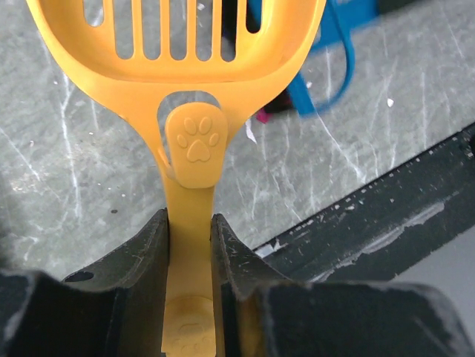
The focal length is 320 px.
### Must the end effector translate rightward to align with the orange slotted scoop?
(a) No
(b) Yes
a

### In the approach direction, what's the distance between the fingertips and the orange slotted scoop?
19 mm

